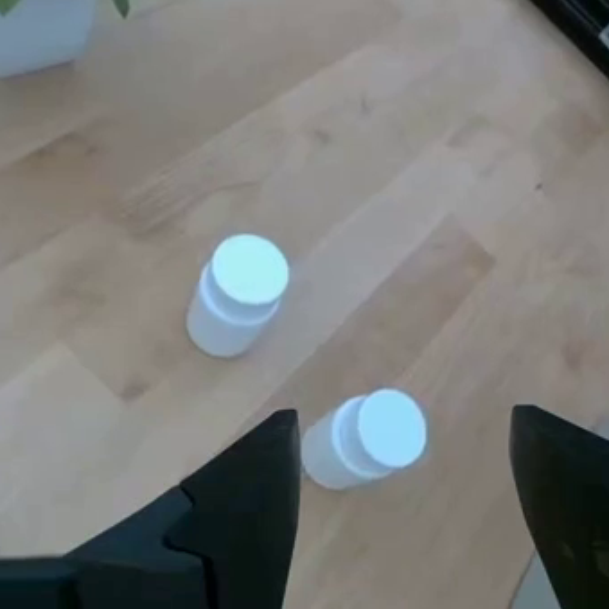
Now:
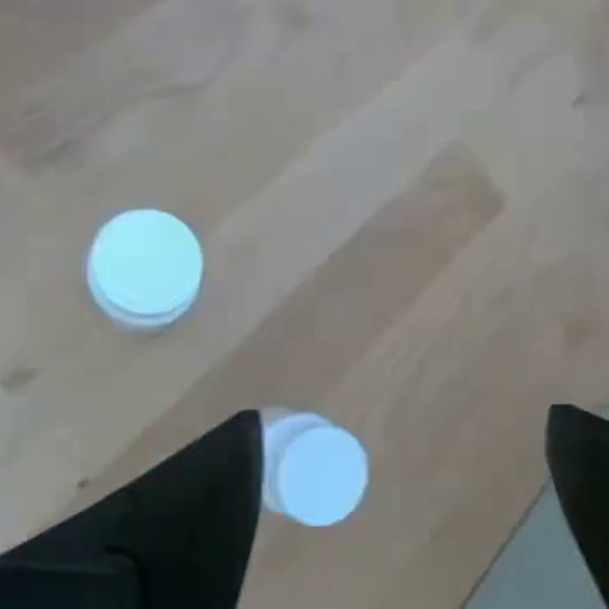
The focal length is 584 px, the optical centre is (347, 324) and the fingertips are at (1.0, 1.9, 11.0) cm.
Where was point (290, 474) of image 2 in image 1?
[368, 427]
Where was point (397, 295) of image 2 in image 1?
[422, 329]
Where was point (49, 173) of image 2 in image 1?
[151, 242]
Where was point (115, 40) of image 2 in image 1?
[198, 153]
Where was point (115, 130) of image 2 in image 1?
[199, 213]
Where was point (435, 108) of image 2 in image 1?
[431, 194]
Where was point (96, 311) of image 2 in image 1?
[188, 342]
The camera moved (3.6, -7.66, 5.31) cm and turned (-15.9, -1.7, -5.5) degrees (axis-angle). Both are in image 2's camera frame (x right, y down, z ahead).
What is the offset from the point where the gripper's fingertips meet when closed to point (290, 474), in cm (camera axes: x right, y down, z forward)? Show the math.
Same point in image 1: (368, 427)
Lens distortion: small
Corrected for the turn = (368, 427) rotated by (15.9, 1.7, 5.5) degrees = (383, 266)
Parallax in y = 266 - 474 = -208 px
Pixels from centre = 266 - 324 = -58 px
Depth = (focal length * move down - pixels from centre * move ahead) / parallax = (584 * (-7.66) - (-58) * 5.31) / (-208) = (-4473.44 - (-307.98)) / (-208) = -4165.46 / (-208) = 20.0 cm
Right of the camera = (x - centre x) * depth / focal length = (290 - 347) * 20.0 / 584 = -2.0 cm
Down from the camera = (y - centre y) * depth / focal length = (474 - 324) * 20.0 / 584 = 5.1 cm
Offset = (right, down, depth) - fingertips = (-2.0, 5.1, 20.0) - (1.0, 1.9, 11.0) = (-3.0, 3.2, 9.0) cm
Between the fingers? no
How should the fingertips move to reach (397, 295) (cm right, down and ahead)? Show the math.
Same point in image 1: (422, 329)
Lens distortion: small
Corrected for the turn = (422, 329) rotated by (15.9, 1.7, 5.5) degrees = (450, 171)
Parallax in y = 171 - 295 = -124 px
Pixels from centre = 171 - 324 = -153 px
Depth = (focal length * move down - pixels from centre * move ahead) / parallax = (584 * (-7.66) - (-153) * 5.31) / (-124) = (-4473.44 - (-812.43)) / (-124) = -3661.01 / (-124) = 29.5 cm
Right of the camera = (x - centre x) * depth / focal length = (397 - 347) * 29.5 / 584 = 2.5 cm
Down from the camera = (y - centre y) * depth / focal length = (295 - 324) * 29.5 / 584 = -1.5 cm
Offset = (right, down, depth) - fingertips = (2.5, -1.5, 29.5) - (1.0, 1.9, 11.0) = (1.5, -3.4, 18.5) cm
Between the fingers? no
